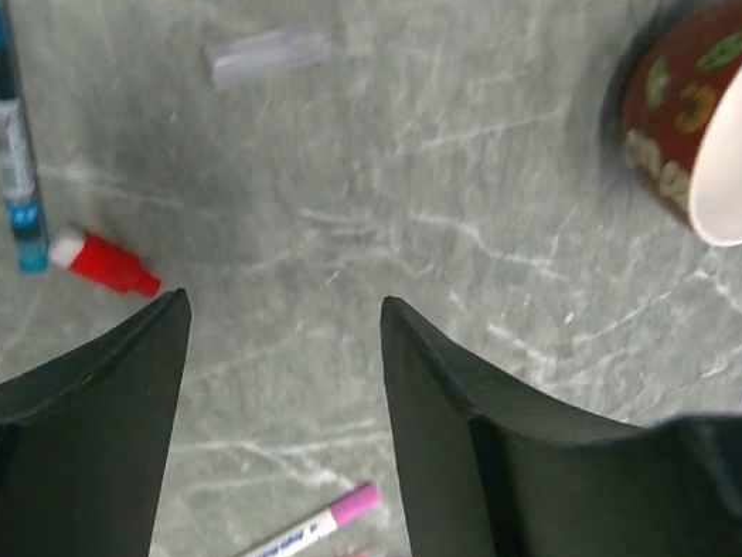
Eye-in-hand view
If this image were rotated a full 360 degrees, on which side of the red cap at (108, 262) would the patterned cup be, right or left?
Right.

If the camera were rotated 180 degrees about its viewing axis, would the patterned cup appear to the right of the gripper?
No.

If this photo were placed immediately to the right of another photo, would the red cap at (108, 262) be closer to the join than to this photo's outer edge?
Yes.

